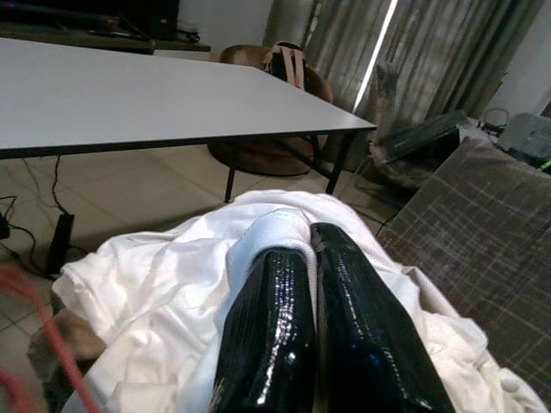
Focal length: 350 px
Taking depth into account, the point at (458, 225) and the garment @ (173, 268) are 17 inches apart.
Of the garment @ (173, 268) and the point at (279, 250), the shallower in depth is the point at (279, 250).
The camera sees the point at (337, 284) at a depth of 3 inches.
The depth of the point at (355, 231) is 14 inches.
